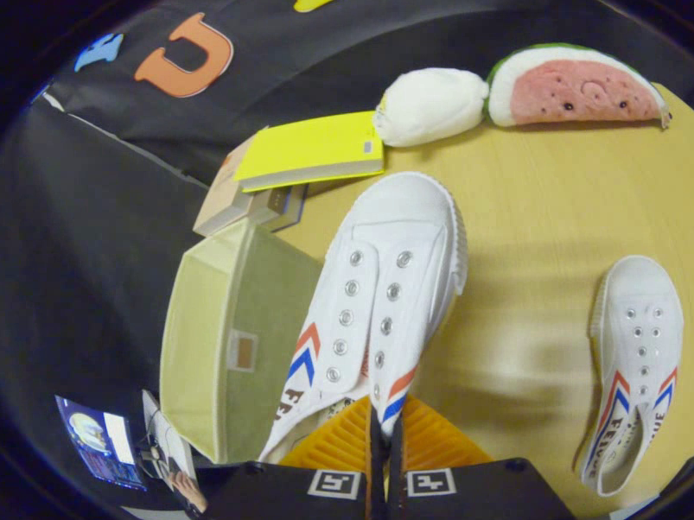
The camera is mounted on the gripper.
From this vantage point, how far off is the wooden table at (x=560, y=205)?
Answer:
9.5 inches
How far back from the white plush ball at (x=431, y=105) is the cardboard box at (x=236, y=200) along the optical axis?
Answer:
5.7 inches
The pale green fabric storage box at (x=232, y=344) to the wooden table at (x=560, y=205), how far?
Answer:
14.8 inches
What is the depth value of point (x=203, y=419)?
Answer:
11.7 inches
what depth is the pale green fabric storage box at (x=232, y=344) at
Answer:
8.7 inches
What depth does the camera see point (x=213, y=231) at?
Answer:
20.7 inches
